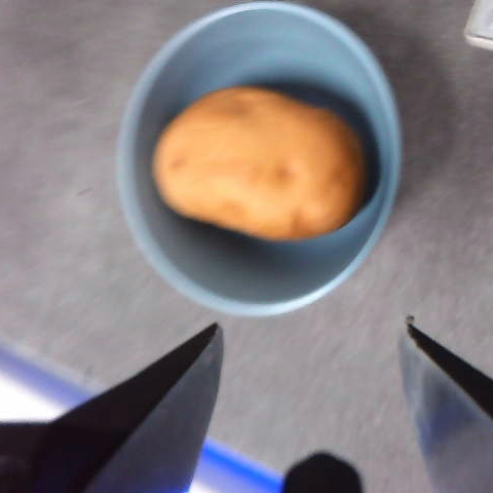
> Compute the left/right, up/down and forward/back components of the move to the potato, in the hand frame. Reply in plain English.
Approximately 2.2 centimetres to the left, 3.8 centimetres up and 6.0 centimetres forward.
